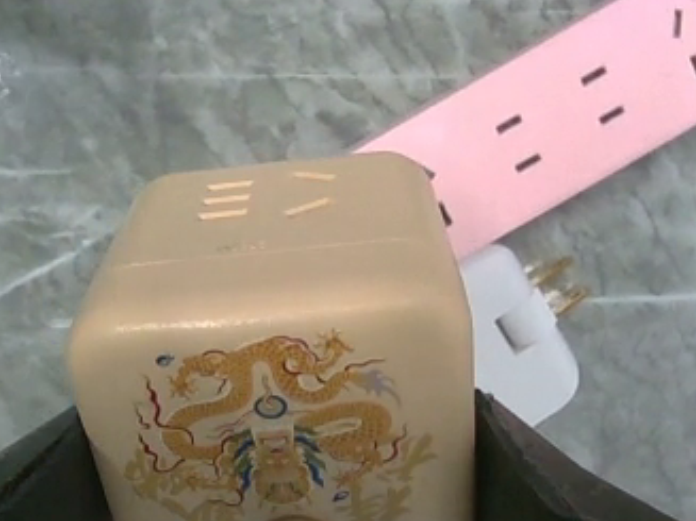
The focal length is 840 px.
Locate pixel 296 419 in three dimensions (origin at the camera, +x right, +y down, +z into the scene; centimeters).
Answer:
(-0.7, 2.2, 11.6)

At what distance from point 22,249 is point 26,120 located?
4.0cm

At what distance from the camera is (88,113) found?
25.5cm

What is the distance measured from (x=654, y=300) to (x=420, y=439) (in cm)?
19.9

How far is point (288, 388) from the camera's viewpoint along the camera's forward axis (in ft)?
0.37

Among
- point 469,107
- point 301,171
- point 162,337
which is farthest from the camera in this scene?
point 469,107

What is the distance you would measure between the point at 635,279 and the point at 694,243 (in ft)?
0.08

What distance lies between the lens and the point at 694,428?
304 mm

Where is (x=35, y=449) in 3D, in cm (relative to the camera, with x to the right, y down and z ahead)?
(-4.2, 2.6, 11.0)

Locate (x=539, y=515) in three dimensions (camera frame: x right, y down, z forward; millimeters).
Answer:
(21, 29, 93)

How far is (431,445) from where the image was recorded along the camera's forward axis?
4.66 inches

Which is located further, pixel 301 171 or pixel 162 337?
pixel 301 171

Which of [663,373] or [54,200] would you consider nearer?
[54,200]

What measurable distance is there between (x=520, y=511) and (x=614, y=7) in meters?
0.18

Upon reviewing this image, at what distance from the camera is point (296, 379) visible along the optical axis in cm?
11.3

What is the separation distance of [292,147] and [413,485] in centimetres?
16.2

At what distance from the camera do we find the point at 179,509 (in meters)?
0.12

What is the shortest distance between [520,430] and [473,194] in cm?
13.3

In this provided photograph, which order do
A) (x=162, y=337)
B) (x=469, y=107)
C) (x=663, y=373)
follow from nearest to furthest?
(x=162, y=337), (x=469, y=107), (x=663, y=373)

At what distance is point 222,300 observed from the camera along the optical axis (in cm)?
11.1

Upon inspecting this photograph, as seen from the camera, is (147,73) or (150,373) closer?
(150,373)

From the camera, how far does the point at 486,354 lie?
270 mm

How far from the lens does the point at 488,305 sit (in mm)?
267
